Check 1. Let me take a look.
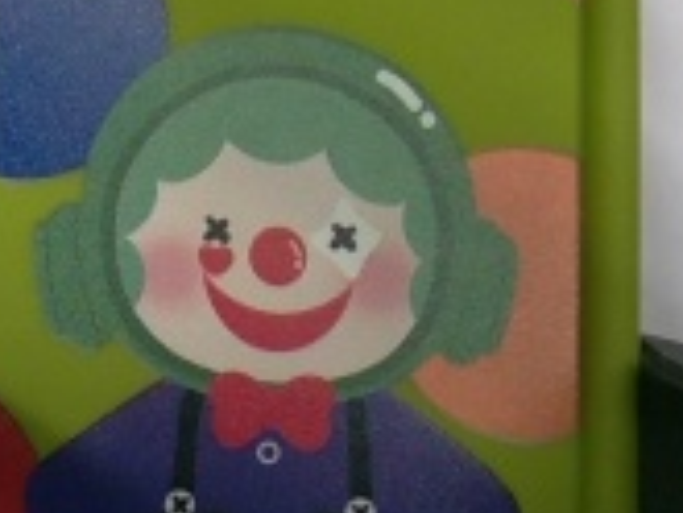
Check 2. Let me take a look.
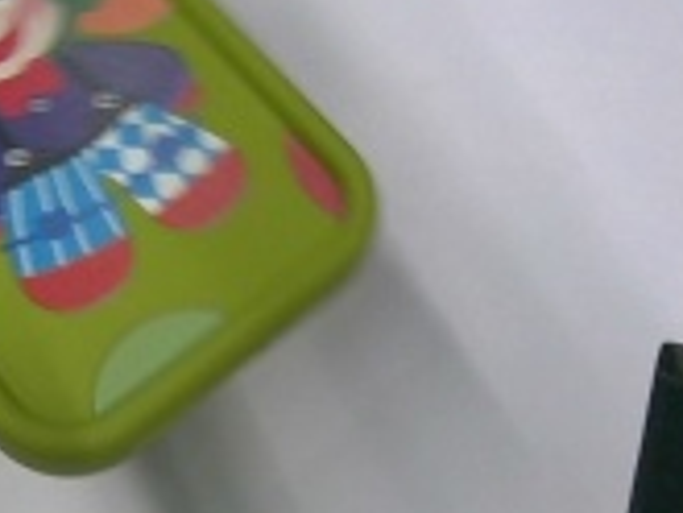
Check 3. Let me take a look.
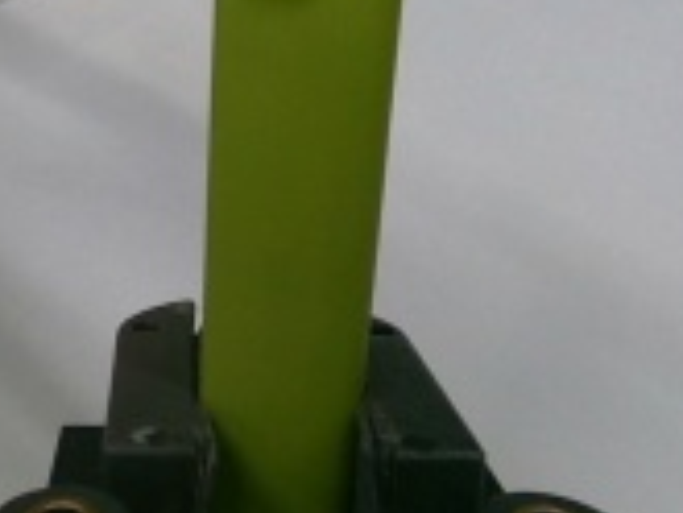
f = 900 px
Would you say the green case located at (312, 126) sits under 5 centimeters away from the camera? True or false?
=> false
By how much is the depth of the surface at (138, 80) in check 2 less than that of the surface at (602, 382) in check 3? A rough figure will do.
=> 7 centimeters
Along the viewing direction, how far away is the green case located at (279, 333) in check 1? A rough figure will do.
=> 8 centimeters
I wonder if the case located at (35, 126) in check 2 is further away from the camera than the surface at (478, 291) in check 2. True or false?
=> false
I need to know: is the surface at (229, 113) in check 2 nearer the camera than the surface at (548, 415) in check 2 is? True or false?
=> true
